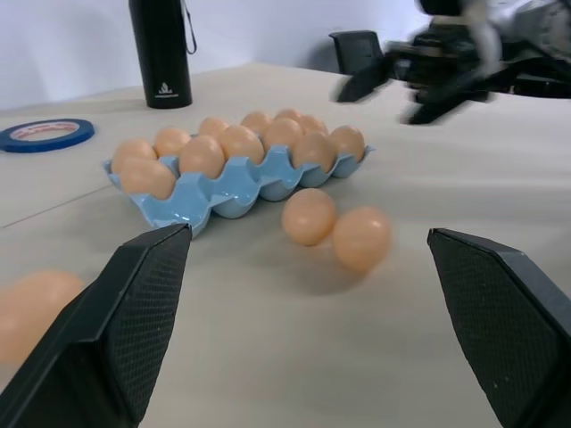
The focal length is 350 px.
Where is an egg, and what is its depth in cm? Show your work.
Pixel: (144, 176)
Endpoints: (120, 173), (175, 182)
Apparent size = √((175 − 120)² + (182 − 173)²) = 56 px
Physical size ≈ 4.2 cm
Distance from the camera = focal length × physical size / apparent size = 350 × 4.2 / 56 = 26.2 cm
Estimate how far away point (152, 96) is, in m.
0.578
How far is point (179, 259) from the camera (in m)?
0.094
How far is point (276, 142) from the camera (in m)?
0.321
